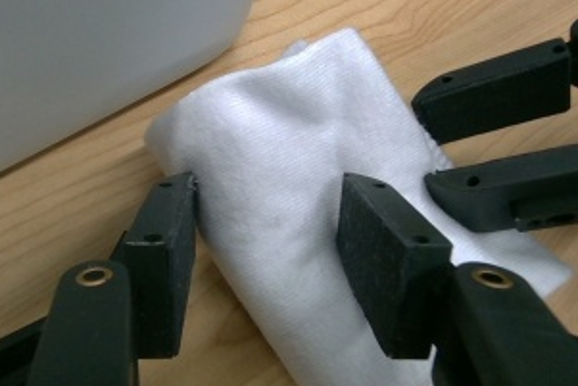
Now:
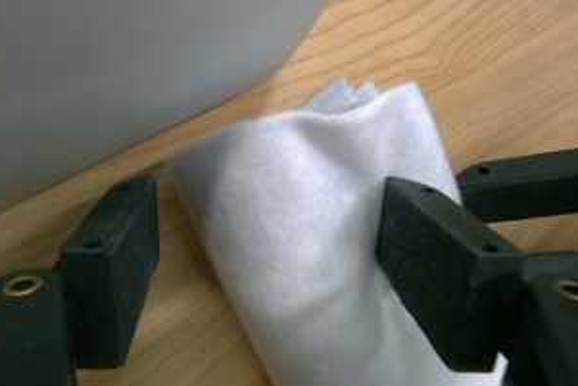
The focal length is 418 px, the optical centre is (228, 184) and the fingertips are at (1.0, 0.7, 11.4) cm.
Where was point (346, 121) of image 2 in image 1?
[279, 68]
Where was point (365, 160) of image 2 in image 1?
[311, 105]
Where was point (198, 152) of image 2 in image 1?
[159, 121]
